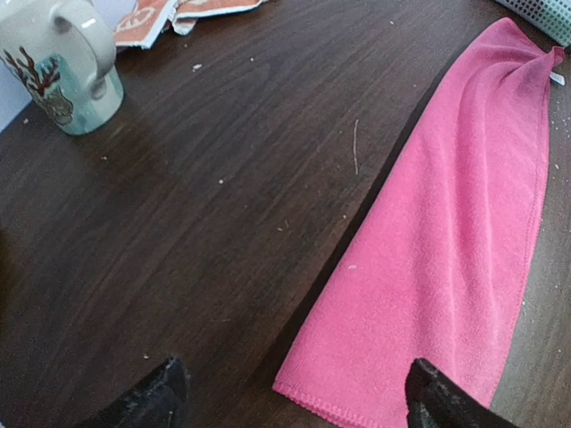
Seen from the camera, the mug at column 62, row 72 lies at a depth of 160 mm.
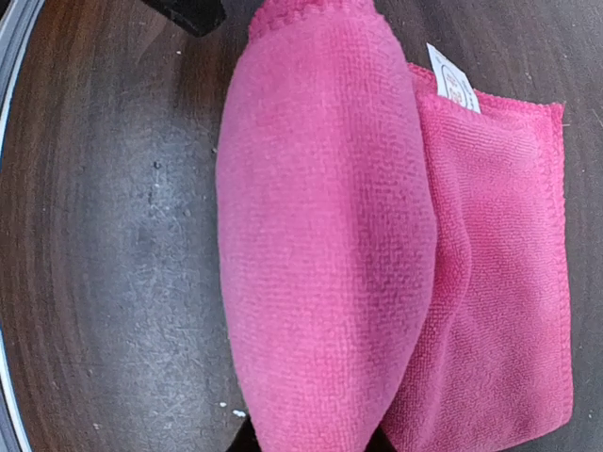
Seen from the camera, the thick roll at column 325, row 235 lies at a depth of 50 mm.
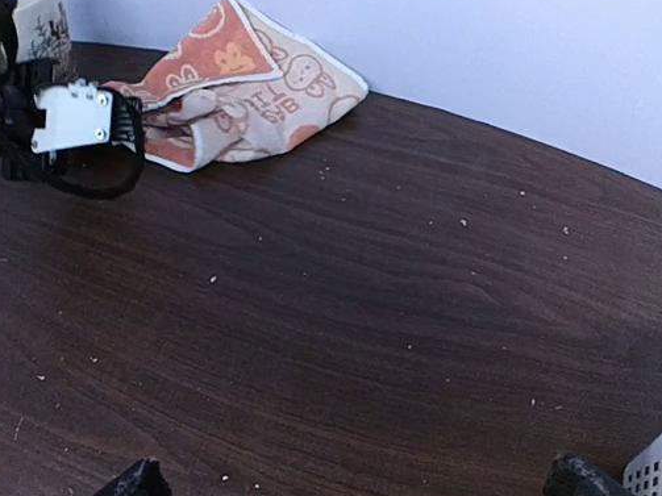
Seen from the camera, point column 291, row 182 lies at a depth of 406 mm.
